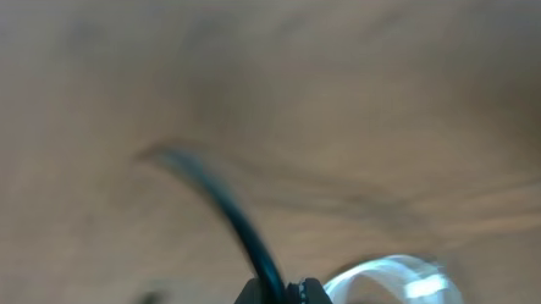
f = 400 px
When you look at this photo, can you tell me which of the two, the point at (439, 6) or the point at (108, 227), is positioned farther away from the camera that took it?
The point at (439, 6)
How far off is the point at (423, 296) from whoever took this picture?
343 millimetres
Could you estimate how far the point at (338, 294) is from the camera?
332 millimetres
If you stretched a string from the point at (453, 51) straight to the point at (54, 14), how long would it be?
383 millimetres
